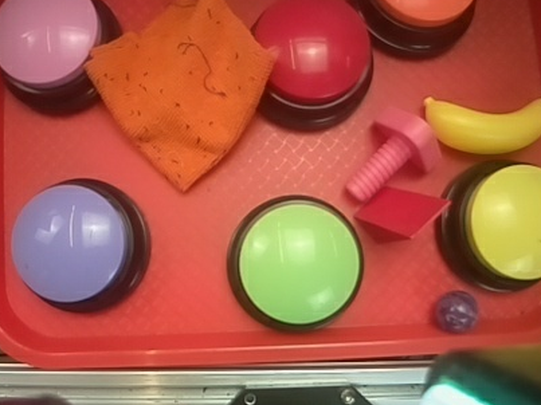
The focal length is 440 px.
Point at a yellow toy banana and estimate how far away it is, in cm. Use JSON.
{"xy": [492, 125], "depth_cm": 27.7}
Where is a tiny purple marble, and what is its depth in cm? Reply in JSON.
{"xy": [457, 311], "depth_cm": 27.5}
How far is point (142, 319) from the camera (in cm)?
28.7
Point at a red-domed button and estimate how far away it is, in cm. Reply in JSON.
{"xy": [313, 48], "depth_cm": 25.6}
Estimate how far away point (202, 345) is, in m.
0.280
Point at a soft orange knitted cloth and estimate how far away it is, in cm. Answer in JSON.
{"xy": [185, 81], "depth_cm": 26.7}
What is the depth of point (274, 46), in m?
0.259
